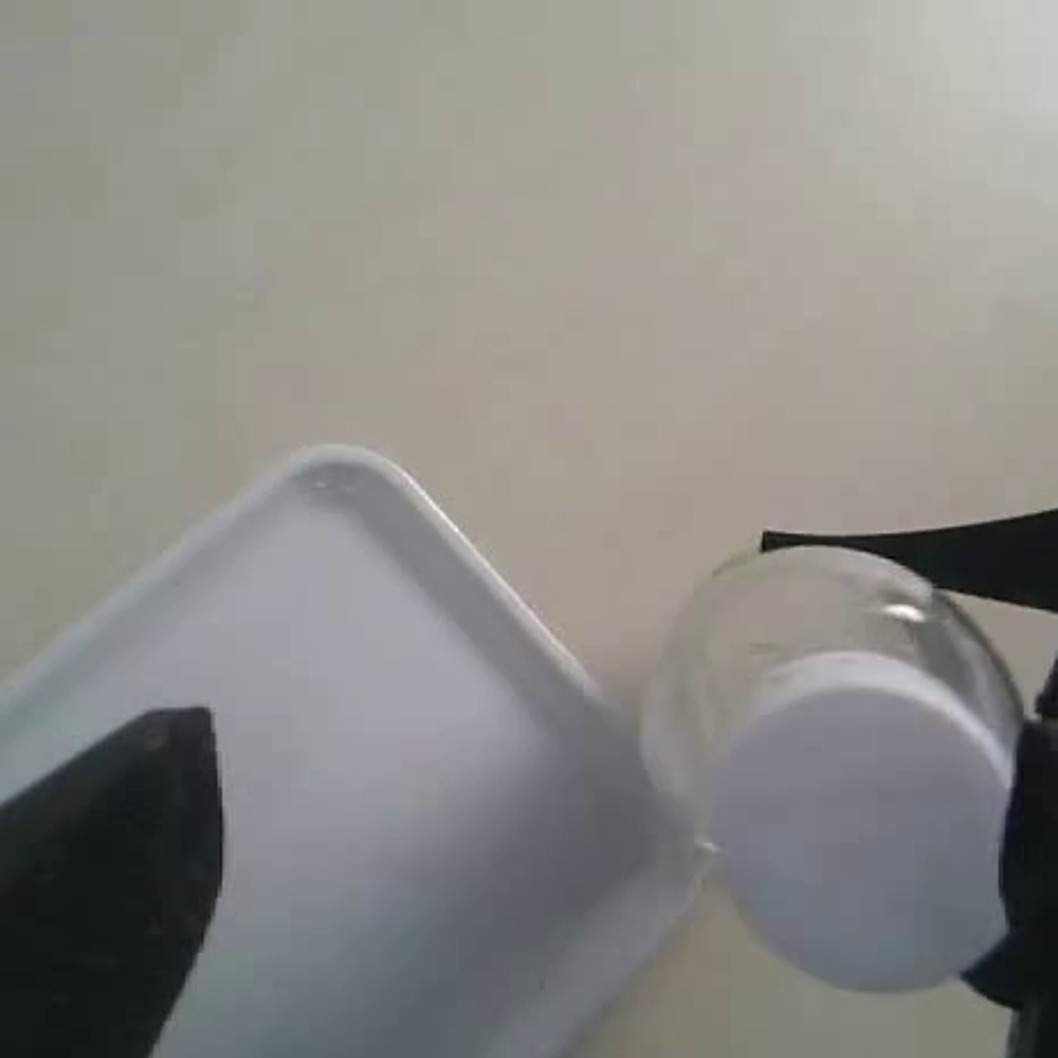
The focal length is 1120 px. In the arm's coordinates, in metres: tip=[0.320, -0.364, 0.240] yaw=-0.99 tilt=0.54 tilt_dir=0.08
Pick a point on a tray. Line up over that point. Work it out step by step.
Tray: at (454, 864)
Where the gripper would land: (400, 681)
Gap right in the image ≈ 0.019 m
Gap up in the image ≈ -0.059 m
Image right, in the arm's axes = (cos(yaw), sin(yaw)) = (cos(-0.99), sin(-0.99)) = (0.549, -0.836)
Image up, in the arm's axes = (-sin(yaw), cos(yaw)) = (0.836, 0.549)
Move = gap right × image right + gap up × image up = 0.019 × (0.549, -0.836) + (-0.059) × (0.836, 0.549) = (-0.039, -0.048) m
Target = tip + move = (0.320, -0.364) + (-0.039, -0.048) = (0.281, -0.412) m
Distance to move = √((-0.039)² + (-0.048)²) = 0.062 m
Lined up before the move (within 0.02 m)? 0.062 ≥ 0.02, so no
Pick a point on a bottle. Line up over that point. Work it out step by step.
Bottle: at (832, 722)
Where the gripper would land: (400, 681)
Gap right in the image ≈ 0.036 m
Gap up in the image ≈ 0.005 m (measured in the arm's xy plane; from this camera angle, the point appears below the landing spot)
Image right, in the arm's axes = (cos(yaw), sin(yaw)) = (cos(-0.99), sin(-0.99)) = (0.549, -0.836)
Image up, in the arm's axes = (-sin(yaw), cos(yaw)) = (0.836, 0.549)
Move = gap right × image right + gap up × image up = 0.036 × (0.549, -0.836) + 0.005 × (0.836, 0.549) = (0.024, -0.027) m
Target = tip + move = (0.320, -0.364) + (0.024, -0.027) = (0.344, -0.391) m
Distance to move = √(0.024² + (-0.027)²) = 0.036 m
Lined up before the move (within 0.02 m)? 0.036 ≥ 0.02, so no
